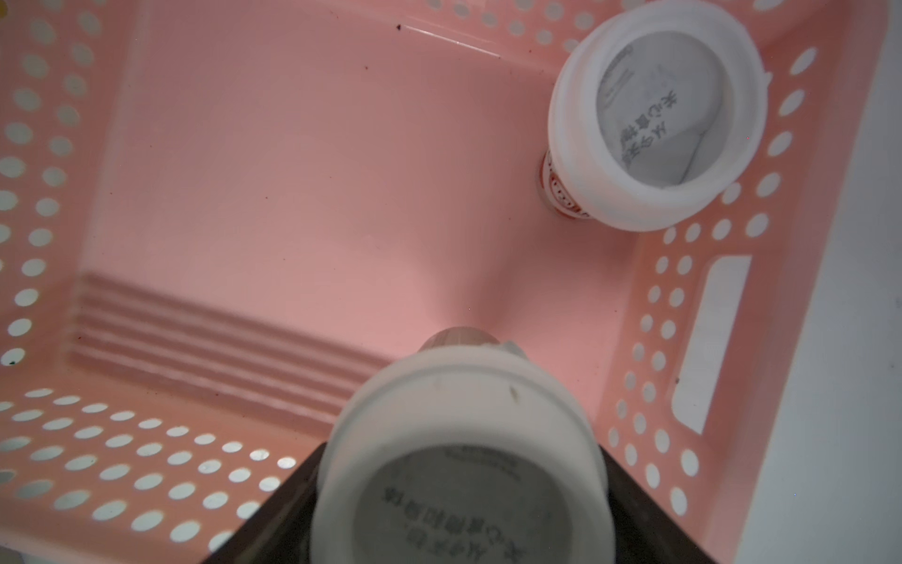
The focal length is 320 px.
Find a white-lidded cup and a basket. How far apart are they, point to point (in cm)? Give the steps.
White-lidded cup: at (659, 110), depth ≈ 11.5 cm
Basket: at (270, 202), depth ≈ 18.4 cm
Gap across the image ≈ 18.2 cm
Depth gap = 18.4 - 11.5 = 6.9 cm
Total distance = √(gap across the image² + depth gap²) = √(18.2² + 6.9²) = 19.5 cm
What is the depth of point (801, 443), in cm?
19.3
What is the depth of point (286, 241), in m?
0.185
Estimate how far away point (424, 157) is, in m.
0.185
